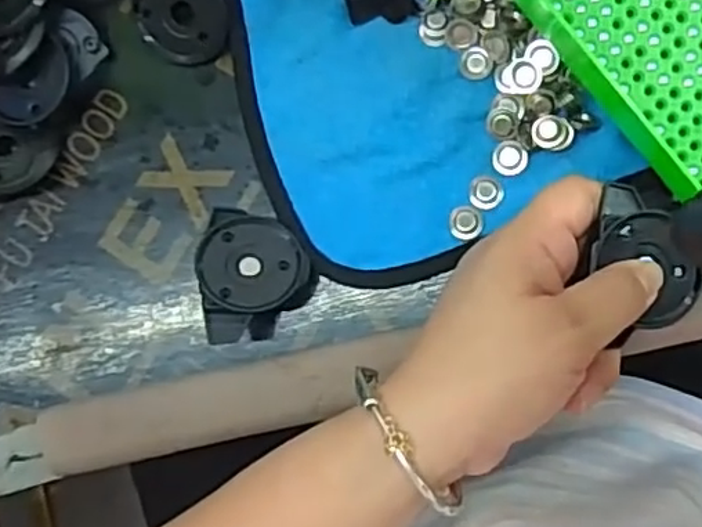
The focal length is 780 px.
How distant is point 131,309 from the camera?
35.4cm

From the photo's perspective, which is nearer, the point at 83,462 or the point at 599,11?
the point at 599,11

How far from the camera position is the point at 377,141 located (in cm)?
33.6

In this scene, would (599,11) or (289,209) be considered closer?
(599,11)

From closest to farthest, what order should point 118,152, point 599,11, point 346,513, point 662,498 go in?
1. point 346,513
2. point 599,11
3. point 662,498
4. point 118,152

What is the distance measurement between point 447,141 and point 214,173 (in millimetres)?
104

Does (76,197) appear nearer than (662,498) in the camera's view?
No

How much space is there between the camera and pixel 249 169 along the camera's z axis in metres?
0.348

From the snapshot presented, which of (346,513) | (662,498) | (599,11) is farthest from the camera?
(662,498)

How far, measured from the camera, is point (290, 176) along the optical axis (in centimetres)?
34.2

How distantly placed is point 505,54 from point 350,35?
0.225 feet

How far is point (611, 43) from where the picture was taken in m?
0.296

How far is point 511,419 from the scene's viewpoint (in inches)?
10.03

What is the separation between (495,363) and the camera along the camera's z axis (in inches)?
9.98

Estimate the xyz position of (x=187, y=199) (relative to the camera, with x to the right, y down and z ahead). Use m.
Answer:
(-0.072, -0.029, 0.352)

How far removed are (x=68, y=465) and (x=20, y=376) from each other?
0.045 meters

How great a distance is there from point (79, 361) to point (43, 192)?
0.077 m

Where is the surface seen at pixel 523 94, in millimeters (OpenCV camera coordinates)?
(73, -72, 323)

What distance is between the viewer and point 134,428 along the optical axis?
34.7cm

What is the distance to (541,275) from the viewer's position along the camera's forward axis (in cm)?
26.6

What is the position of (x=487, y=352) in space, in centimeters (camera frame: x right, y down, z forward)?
(4.5, 2.9, 25.6)

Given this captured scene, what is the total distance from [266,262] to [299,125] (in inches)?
2.47

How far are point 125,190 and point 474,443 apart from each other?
7.73 inches
